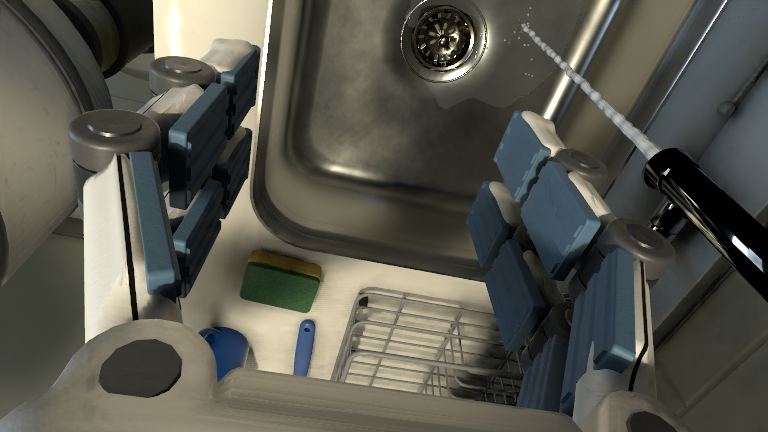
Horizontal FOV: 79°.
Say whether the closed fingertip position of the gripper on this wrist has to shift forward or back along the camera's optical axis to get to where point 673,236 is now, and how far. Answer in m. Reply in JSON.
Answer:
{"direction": "forward", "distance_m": 0.365}

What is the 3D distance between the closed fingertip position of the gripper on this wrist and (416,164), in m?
0.576

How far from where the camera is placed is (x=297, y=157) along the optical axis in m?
0.694

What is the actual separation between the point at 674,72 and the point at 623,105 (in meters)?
0.068

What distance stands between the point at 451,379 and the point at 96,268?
2.521 ft

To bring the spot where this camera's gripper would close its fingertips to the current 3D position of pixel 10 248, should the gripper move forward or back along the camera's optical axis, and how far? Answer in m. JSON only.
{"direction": "forward", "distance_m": 0.249}

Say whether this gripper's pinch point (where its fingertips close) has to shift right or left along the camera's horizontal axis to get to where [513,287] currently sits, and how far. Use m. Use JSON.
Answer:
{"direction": "right", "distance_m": 0.039}

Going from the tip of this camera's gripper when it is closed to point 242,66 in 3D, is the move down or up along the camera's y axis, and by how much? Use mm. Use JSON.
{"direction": "up", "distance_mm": 24}

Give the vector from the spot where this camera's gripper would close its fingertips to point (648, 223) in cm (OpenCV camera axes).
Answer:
(30.2, 2.5, 37.8)

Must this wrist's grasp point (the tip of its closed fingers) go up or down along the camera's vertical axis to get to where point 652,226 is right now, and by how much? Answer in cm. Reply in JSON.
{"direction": "down", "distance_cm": 2.8}

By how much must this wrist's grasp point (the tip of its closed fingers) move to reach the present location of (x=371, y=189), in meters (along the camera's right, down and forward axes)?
(-0.017, -0.025, 0.575)

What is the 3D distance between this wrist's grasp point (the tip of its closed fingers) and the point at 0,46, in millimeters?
418

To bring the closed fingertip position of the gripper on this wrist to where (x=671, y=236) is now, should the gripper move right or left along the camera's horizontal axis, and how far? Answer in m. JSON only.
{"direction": "right", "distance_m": 0.320}

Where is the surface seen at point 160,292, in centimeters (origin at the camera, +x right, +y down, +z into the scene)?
(-3.0, 1.0, 6.3)

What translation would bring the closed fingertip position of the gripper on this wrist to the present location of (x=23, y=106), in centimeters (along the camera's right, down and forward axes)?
(-30.4, -7.7, 24.7)

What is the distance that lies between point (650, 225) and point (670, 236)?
0.074 feet

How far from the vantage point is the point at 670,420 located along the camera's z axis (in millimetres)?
62

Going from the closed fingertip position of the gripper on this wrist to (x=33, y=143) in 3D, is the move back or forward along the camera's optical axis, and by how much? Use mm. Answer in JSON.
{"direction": "forward", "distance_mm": 255}

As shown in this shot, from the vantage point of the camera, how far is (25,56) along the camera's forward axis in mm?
409

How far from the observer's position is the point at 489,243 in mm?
152
